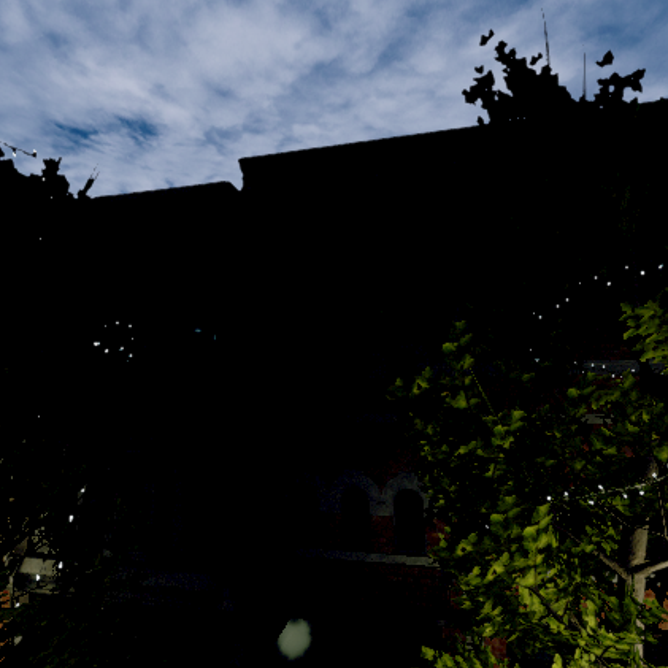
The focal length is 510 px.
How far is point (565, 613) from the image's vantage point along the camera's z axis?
4.17 m

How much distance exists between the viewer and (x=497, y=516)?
376 cm

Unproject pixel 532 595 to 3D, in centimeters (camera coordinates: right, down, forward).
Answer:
(148, 198, 402)

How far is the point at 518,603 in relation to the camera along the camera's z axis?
165 inches

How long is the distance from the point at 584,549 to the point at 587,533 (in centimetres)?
224

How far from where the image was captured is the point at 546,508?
355cm

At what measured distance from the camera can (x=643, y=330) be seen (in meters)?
4.00

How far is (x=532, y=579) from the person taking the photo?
384 cm

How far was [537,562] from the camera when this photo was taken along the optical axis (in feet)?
12.4

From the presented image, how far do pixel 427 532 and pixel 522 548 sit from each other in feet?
18.9

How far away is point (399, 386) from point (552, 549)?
1.56m

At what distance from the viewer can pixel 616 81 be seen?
3933 mm

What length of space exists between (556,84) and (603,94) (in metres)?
0.41

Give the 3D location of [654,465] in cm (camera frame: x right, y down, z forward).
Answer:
(305, 125, 514)

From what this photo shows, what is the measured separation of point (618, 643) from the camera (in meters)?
3.69

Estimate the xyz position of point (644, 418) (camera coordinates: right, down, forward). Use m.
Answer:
(2.37, 0.64, 4.09)
